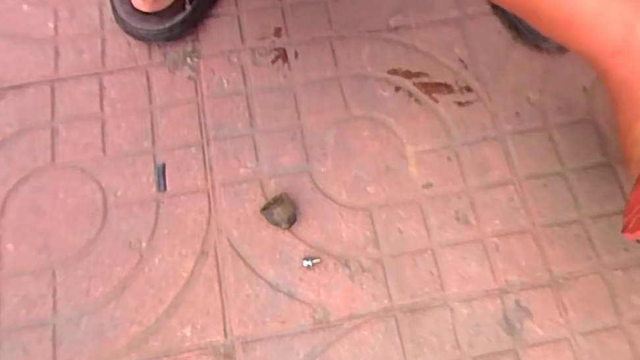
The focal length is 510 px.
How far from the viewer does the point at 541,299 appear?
464 mm

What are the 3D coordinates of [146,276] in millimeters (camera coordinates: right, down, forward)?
(-160, 89, 473)

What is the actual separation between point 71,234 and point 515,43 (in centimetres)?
49.9

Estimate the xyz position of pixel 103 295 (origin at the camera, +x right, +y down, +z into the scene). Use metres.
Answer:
(-0.197, 0.104, 0.465)

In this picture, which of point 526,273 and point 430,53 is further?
point 430,53

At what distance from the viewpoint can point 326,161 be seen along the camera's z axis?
0.51m

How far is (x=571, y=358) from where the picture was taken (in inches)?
17.59

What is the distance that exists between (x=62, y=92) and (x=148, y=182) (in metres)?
0.15

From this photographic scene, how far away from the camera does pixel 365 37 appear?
22.35 inches

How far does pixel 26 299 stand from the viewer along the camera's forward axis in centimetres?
46.5

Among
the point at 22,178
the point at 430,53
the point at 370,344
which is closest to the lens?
the point at 370,344

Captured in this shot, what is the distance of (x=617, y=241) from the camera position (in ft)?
1.58

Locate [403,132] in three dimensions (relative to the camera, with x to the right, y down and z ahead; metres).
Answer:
(0.085, -0.048, 0.525)

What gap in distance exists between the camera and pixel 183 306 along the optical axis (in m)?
0.46

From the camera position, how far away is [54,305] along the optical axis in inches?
18.20

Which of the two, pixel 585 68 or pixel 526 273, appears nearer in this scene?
pixel 526 273

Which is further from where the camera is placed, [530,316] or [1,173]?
[1,173]

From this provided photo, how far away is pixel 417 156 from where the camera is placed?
51.6 centimetres

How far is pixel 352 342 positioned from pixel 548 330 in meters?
0.17

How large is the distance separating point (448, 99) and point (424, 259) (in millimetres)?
174

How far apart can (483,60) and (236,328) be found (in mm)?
375

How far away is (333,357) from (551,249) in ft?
0.74

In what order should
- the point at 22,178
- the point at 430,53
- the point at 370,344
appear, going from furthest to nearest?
the point at 430,53 → the point at 22,178 → the point at 370,344
